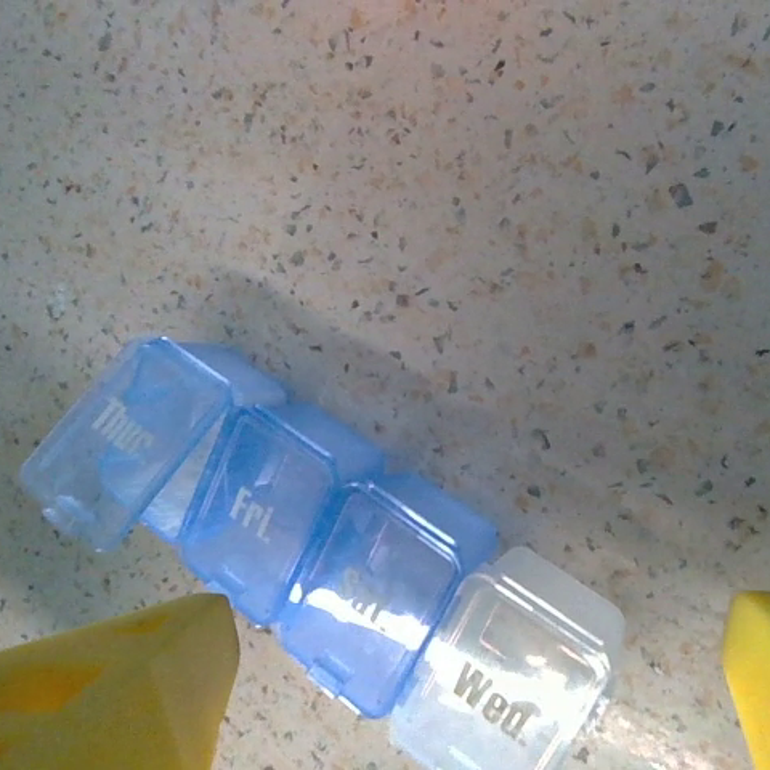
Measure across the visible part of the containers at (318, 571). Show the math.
Actual size ≈ 3.8 cm
Opposite edges: (278, 635), (384, 470)
Size in the image = √((384 − 278)² + (635 − 470)²) = 196 px
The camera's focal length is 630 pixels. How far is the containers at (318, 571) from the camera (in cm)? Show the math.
Distance from the camera = focal length × actual size / size in the image = 630 × 3.8 / 196 = 12.2 cm
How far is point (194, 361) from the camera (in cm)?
12.9
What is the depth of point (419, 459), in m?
0.14
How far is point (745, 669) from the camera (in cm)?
8.8
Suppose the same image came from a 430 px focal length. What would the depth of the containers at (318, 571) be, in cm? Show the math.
Distance from the camera = focal length × actual size / size in the image = 430 × 3.8 / 196 = 8.3 cm
